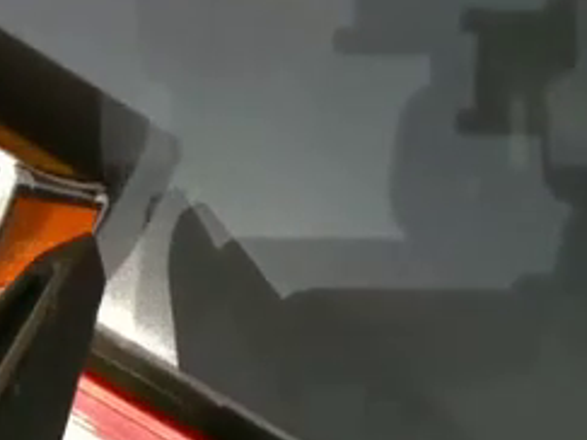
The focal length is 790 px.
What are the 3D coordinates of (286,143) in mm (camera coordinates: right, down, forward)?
(-1, -16, 171)

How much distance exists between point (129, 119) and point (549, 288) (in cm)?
9.7

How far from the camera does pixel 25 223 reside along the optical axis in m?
0.13

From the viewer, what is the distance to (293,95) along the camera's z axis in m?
0.17

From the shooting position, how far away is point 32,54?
16.9 cm

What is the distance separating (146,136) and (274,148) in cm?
2.7

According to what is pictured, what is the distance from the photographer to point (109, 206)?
0.549 ft

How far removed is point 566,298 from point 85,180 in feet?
0.34

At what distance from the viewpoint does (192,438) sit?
16.7cm

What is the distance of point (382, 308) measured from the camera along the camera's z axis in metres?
0.17

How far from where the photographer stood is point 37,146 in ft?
0.54

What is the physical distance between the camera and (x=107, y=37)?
17.0cm

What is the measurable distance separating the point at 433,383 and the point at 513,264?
3.1 centimetres

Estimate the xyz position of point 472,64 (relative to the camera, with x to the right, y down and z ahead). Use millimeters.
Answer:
(38, -33, 170)

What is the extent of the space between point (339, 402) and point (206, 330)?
1.29 inches

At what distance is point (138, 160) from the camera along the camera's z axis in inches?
6.68

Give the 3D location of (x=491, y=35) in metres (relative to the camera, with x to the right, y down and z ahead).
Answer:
(0.042, -0.039, 0.170)
